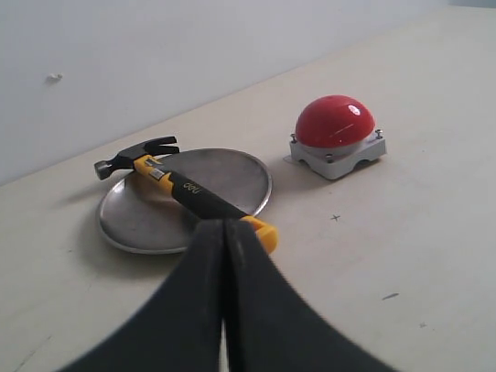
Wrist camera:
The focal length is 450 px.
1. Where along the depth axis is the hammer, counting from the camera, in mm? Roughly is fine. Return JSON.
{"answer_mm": 578}
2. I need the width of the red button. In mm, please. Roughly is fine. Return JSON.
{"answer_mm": 86}
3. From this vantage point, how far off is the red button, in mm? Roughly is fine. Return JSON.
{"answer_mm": 504}
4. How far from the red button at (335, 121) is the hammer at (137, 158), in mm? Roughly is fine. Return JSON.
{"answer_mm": 251}
